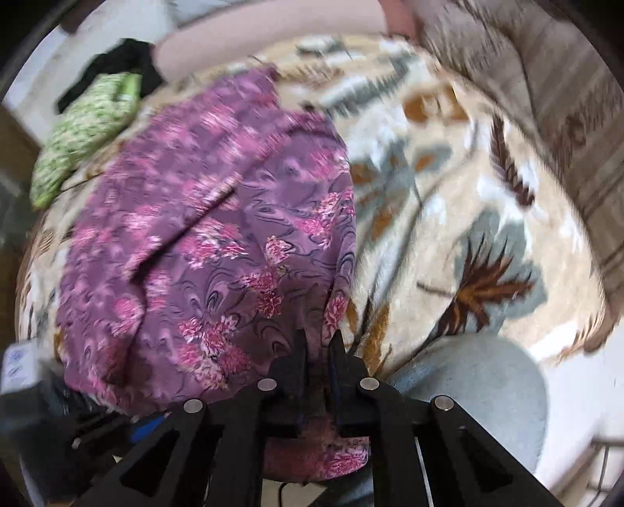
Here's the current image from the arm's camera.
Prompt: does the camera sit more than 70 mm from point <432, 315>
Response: Yes.

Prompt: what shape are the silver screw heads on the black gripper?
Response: round

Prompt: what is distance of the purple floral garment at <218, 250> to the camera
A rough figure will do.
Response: The camera sees the purple floral garment at <218, 250> at a depth of 196 mm.

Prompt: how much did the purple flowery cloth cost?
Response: i can't tell its price from a photo.

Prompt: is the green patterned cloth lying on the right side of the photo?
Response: no, it's on the left

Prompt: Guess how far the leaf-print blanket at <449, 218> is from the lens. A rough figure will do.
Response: The leaf-print blanket at <449, 218> is at a depth of 176 mm.

